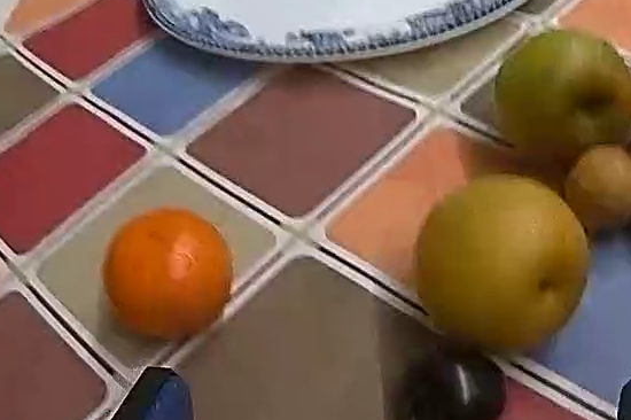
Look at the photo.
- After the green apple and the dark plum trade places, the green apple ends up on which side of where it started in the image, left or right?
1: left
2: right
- 1
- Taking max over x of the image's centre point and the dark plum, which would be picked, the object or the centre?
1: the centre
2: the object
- 2
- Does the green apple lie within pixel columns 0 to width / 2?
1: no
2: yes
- 1
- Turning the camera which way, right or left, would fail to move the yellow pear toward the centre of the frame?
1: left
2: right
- 1
